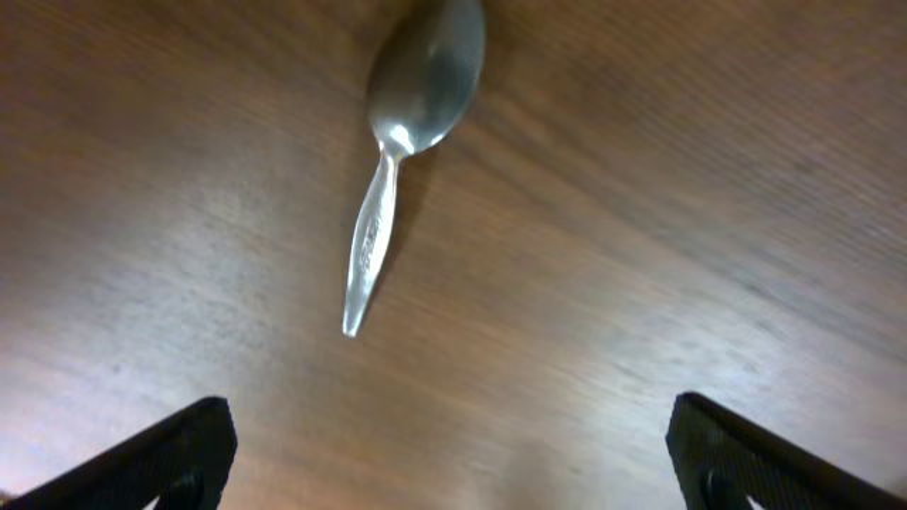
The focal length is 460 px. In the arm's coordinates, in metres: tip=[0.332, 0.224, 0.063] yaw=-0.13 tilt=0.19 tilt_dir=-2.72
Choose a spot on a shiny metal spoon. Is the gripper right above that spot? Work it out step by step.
Shiny metal spoon: pixel (427, 70)
Where the gripper would land: (488, 244)
Gap right in the image ≈ -0.018 m
Gap up in the image ≈ 0.057 m
Image right, in the arm's axes = (cos(yaw), sin(yaw)) = (cos(-0.13), sin(-0.13)) = (0.992, -0.130)
Image up, in the arm's axes = (-sin(yaw), cos(yaw)) = (0.130, 0.992)
Move = gap right × image right + gap up × image up = -0.018 × (0.992, -0.130) + 0.057 × (0.130, 0.992) = (-0.010, 0.059) m
Target = tip + move = (0.332, 0.224) + (-0.010, 0.059) = (0.322, 0.283) m
Length of the move = √((-0.010)² + 0.059²) = 0.060 m
Lined up (within 0.02 m)? 0.060 ≥ 0.02, so no
